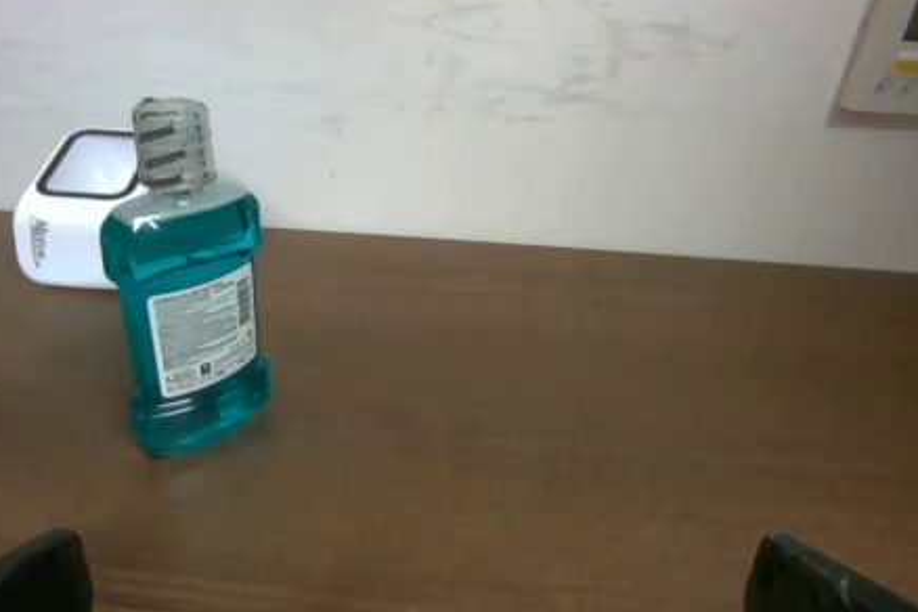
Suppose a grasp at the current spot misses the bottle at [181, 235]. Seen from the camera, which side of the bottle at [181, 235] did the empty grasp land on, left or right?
Right
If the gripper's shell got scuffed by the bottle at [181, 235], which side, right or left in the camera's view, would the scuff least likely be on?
Right
